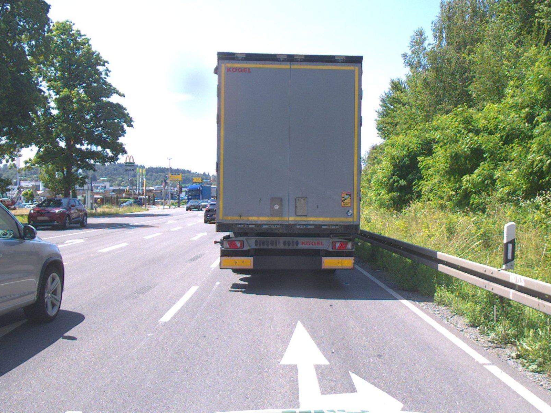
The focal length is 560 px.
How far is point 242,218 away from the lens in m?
9.66

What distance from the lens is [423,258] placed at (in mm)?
10159

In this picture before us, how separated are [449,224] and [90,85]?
4669cm

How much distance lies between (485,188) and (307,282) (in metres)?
11.6

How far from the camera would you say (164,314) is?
25.4ft

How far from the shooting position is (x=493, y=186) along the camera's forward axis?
19.3 meters

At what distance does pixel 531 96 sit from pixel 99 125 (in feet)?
149

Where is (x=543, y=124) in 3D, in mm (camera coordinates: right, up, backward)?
(7089, 2067, -14451)

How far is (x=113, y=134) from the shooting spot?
5466 cm

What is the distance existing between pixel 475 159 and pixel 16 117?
1036 inches

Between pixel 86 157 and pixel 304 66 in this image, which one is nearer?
pixel 304 66

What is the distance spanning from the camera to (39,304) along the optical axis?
6.74 m

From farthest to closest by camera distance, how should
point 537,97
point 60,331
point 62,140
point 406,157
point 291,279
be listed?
1. point 62,140
2. point 406,157
3. point 537,97
4. point 291,279
5. point 60,331

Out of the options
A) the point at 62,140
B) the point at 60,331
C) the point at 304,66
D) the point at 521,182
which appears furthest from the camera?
the point at 62,140

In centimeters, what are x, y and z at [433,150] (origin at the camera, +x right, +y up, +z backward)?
(744, 253, -2597)

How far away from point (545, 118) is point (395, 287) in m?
8.02

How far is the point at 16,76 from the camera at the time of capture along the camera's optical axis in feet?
115

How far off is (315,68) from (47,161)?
180ft

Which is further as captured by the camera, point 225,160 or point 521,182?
point 521,182

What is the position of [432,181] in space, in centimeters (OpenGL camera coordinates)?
(670, 100, -2350)

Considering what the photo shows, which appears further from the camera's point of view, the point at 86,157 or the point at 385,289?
the point at 86,157

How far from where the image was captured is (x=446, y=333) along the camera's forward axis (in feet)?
22.0

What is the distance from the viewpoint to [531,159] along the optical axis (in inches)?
561
